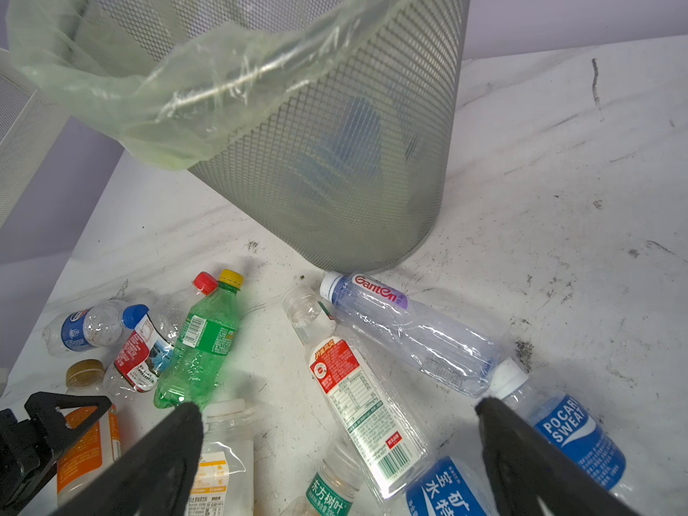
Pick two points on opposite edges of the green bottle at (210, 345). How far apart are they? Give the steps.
Real size ~ 5.7 cm
Edges: (180, 333), (228, 352)
Size in pixels = sqrt((228 - 180)**2 + (352 - 333)**2) = 52 px
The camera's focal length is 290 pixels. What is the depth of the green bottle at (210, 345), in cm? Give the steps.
Depth = focal length * real size / size in pixels = 290 * 5.7 / 52 = 31.8 cm
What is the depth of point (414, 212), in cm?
26.8
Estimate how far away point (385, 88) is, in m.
0.135
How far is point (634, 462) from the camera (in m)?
0.235
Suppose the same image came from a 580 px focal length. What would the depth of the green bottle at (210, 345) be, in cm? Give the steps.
Depth = focal length * real size / size in pixels = 580 * 5.7 / 52 = 63.6 cm
